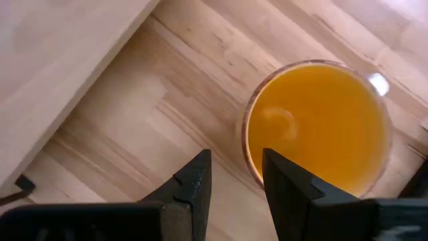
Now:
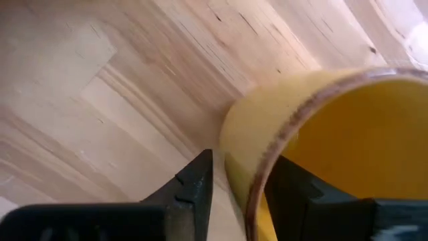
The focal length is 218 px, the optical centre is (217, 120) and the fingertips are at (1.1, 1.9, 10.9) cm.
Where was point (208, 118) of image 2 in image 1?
[228, 130]
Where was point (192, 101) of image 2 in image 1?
[218, 119]
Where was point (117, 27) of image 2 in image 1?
[167, 77]
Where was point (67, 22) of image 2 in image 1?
[138, 77]
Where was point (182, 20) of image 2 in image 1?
[207, 68]
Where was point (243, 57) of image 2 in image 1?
[250, 86]
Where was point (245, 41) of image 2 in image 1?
[250, 75]
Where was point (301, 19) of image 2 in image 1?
[289, 57]
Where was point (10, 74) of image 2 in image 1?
[106, 111]
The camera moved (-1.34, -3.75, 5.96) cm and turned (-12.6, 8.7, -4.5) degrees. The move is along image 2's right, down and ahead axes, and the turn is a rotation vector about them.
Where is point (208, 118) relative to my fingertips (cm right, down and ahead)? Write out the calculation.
Same point in image 1: (228, 130)
Lens distortion: small
Without the rotation = (228, 130) rotated by (12.6, -8.7, 4.5) degrees = (196, 81)
Parallax in y = 81 − 118 = -37 px
Pixels from centre = 81 − 120 = -39 px
Depth = (focal length × move down − pixels from centre × move ahead) ÷ parallax = (218 × (-3.75) − (-39) × 5.96) ÷ (-37) = (-817.5 − (-232.44)) ÷ (-37) = -585.06 ÷ (-37) = 15.8 cm
Right of the camera = (x − centre x) × depth ÷ focal length = (208 − 217) × 15.8 ÷ 218 = -0.7 cm
Down from the camera = (y − centre y) × depth ÷ focal length = (118 − 120) × 15.8 ÷ 218 = -0.1 cm
Offset = (right, down, depth) − fingertips = (-0.7, -0.1, 15.8) − (1.1, 1.9, 10.9) = (-1.8, -2.0, 4.9) cm
If I closed now, would that point be between the fingertips? no
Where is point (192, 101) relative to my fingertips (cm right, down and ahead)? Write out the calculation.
Same point in image 1: (218, 119)
Lens distortion: small
Without the rotation = (218, 119) rotated by (12.6, -8.7, 4.5) degrees = (186, 69)
Parallax in y = 69 − 101 = -32 px
Pixels from centre = 69 − 120 = -51 px
Depth = (focal length × move down − pixels from centre × move ahead) ÷ parallax = (218 × (-3.75) − (-51) × 5.96) ÷ (-32) = (-817.5 − (-303.96)) ÷ (-32) = -513.54 ÷ (-32) = 16.0 cm
Right of the camera = (x − centre x) × depth ÷ focal length = (192 − 217) × 16.0 ÷ 218 = -1.8 cm
Down from the camera = (y − centre y) × depth ÷ focal length = (101 − 120) × 16.0 ÷ 218 = -1.4 cm
Offset = (right, down, depth) − fingertips = (-1.8, -1.4, 16.0) − (1.1, 1.9, 10.9) = (-2.9, -3.3, 5.1) cm
If I closed now, would that point be between the fingertips? no
